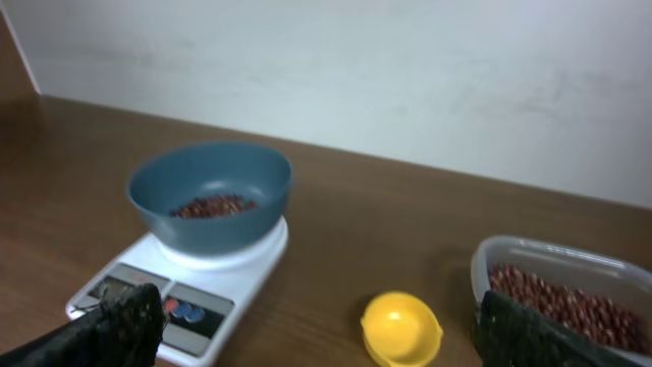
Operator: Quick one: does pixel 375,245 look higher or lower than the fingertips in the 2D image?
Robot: Pixel 375,245 is higher in the 2D image.
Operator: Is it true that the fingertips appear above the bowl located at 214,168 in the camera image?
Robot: No.
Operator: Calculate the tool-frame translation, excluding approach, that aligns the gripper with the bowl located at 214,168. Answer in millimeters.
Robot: To line the gripper up with the bowl located at 214,168 in its own frame, it should move 141 mm left and 88 mm down.
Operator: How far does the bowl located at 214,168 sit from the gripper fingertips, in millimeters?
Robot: 361 mm away.
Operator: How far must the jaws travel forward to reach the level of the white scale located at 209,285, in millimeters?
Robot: It's 179 mm.
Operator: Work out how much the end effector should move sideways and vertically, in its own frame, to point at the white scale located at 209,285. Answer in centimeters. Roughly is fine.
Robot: The in-plane displacement from the gripper axis to the white scale located at 209,285 amounts to 11 cm left and 15 cm down.
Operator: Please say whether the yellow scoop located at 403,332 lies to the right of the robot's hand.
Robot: Yes
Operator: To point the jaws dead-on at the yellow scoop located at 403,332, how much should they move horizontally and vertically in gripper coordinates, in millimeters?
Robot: The gripper should go 74 mm right and 184 mm down.
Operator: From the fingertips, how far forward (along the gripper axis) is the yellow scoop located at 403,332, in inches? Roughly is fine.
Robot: 6 in forward.
